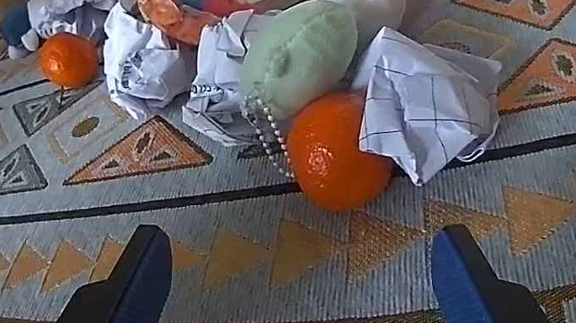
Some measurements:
> How far should the jaws open to grab the green plush toy at (302, 54)?
A. 0.031 metres B. 0.055 metres
A. 0.031 metres
> Using depth, how far is the green plush toy at (302, 54) from the orange at (340, 175)?
A. 0.058 metres B. 0.083 metres C. 0.028 metres D. 0.041 metres
D. 0.041 metres
> Tell me the distance between the camera and the orange at (340, 175).
A. 0.464 metres B. 0.277 metres C. 0.098 metres D. 0.165 metres
D. 0.165 metres
